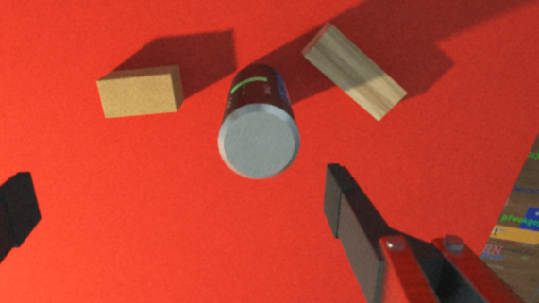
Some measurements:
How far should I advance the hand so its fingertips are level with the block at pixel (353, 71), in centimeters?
~19.9cm

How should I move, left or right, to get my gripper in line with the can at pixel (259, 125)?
right

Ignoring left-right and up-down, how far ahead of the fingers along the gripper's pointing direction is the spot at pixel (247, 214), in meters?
~0.228m

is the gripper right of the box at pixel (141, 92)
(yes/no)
yes

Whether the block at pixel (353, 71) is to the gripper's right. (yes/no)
yes

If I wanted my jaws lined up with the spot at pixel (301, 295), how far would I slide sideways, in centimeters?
right by 10.3cm

